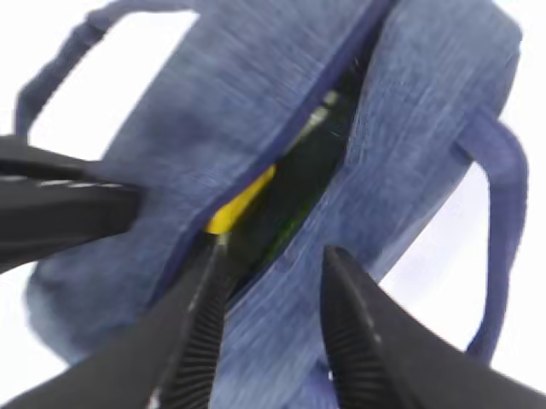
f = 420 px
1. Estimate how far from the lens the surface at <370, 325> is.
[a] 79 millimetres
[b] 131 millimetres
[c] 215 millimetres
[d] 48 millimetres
a
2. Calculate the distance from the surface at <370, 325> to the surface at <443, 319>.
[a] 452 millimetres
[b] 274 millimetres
b
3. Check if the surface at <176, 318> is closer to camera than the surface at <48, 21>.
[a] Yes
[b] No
a
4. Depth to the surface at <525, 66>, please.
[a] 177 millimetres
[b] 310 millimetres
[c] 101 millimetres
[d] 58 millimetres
b
